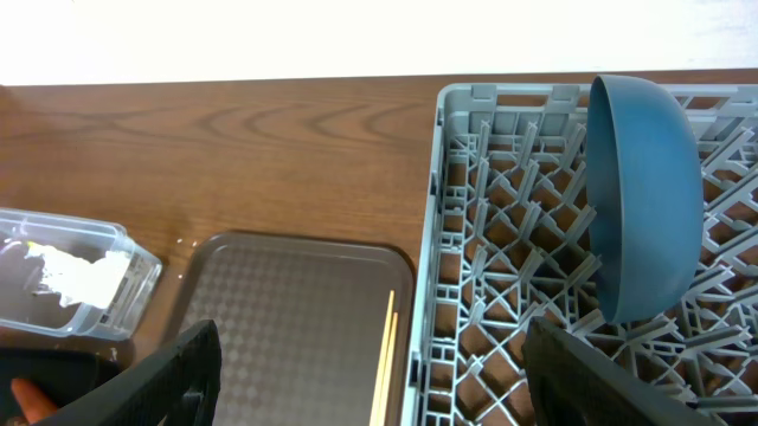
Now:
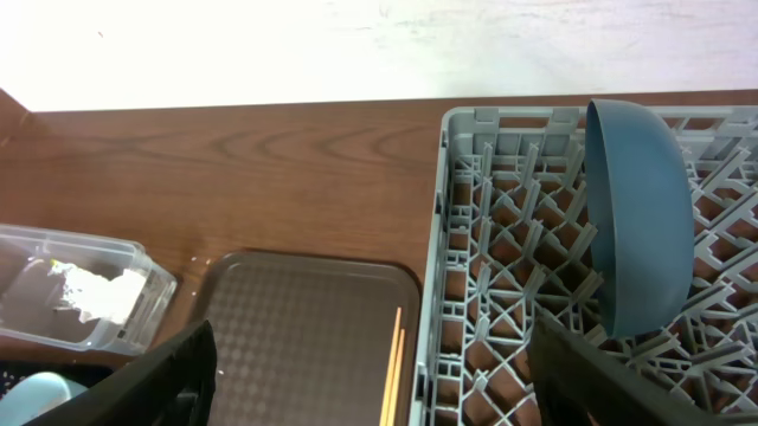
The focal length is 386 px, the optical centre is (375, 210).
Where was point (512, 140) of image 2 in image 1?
[509, 118]
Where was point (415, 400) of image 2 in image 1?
[408, 386]
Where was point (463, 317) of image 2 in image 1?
[457, 301]
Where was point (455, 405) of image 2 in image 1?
[448, 389]
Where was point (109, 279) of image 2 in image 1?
[91, 262]
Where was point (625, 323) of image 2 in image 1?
[628, 310]
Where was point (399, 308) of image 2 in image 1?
[392, 291]
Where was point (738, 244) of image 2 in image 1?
[735, 227]
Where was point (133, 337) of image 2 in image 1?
[117, 322]
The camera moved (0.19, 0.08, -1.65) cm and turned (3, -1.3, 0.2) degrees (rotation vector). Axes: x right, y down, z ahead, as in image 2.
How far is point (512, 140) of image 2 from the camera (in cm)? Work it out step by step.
Match in image 1: (509, 118)
Lens distortion: small
With the camera's turn undone = (509, 118) rotated by (-3, 1.3, -0.2) degrees = (517, 138)
Shift in x = 517 - 512 = 5 px, too small to triangulate
Depth ≈ 52.2 cm
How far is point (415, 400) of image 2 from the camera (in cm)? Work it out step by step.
Match in image 1: (408, 386)
Lens distortion: small
With the camera's turn undone = (408, 386) rotated by (-3, 1.3, -0.2) degrees = (418, 411)
Shift in y = 411 - 400 = 11 px
Pixels from centre = 411 - 210 = 201 px
Depth = (focal length × move down - pixels from centre × move ahead) / shift = (386 × 0.08 - 201 × (-1.65)) / 11 = (30.88 - (-331.65)) / 11 = 362.53 / 11 = 33.0 cm
